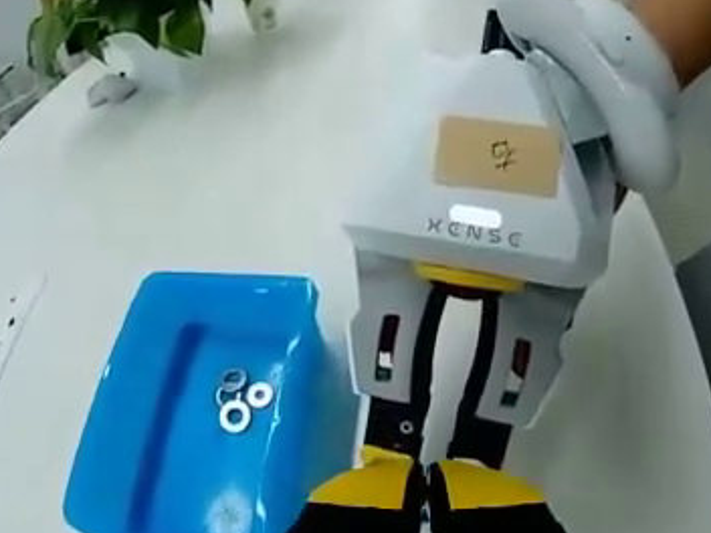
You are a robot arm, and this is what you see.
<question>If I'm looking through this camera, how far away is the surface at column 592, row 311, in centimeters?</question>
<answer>24.9 cm.</answer>
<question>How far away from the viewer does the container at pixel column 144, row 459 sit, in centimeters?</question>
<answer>22.4 cm.</answer>
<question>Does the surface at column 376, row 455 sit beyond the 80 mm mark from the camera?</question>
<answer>Yes.</answer>
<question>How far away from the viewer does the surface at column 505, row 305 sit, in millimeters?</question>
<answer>141 mm.</answer>
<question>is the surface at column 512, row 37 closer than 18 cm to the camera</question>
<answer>Yes.</answer>
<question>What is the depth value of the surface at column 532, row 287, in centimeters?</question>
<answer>13.7 cm.</answer>
